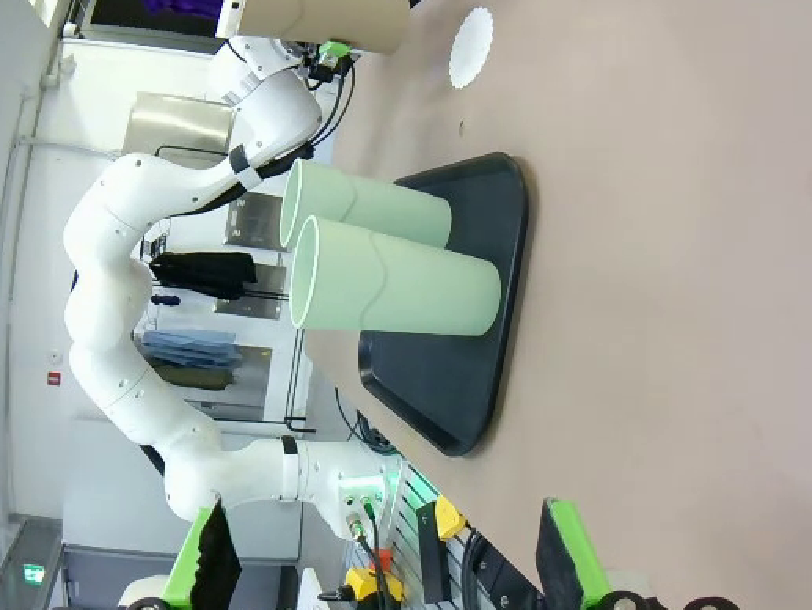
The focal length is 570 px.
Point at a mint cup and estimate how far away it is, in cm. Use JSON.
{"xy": [324, 192], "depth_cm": 48.9}
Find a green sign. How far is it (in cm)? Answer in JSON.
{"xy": [33, 571], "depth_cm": 373.4}
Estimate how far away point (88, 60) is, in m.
3.68
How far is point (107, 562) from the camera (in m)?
4.28
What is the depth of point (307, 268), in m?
0.46
